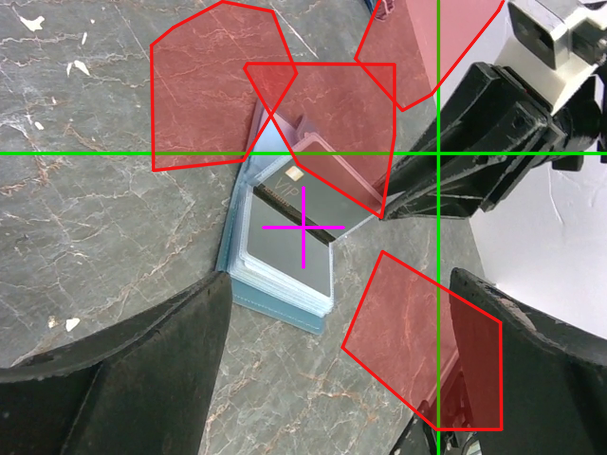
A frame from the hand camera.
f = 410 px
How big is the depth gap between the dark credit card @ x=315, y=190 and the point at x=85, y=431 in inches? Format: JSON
{"answer_in": 8.8}
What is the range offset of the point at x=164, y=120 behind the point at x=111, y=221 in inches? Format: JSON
{"answer_in": 1.5}
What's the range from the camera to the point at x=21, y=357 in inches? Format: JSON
{"answer_in": 6.9}
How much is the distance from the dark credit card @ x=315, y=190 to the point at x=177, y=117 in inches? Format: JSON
{"answer_in": 3.9}
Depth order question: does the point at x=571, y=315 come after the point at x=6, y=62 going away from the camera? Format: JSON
{"answer": true}
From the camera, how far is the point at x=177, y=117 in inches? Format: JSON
{"answer_in": 10.3}
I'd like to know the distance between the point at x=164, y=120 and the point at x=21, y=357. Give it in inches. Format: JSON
{"answer_in": 5.6}
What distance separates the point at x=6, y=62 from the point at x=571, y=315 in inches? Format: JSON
{"answer_in": 30.7}
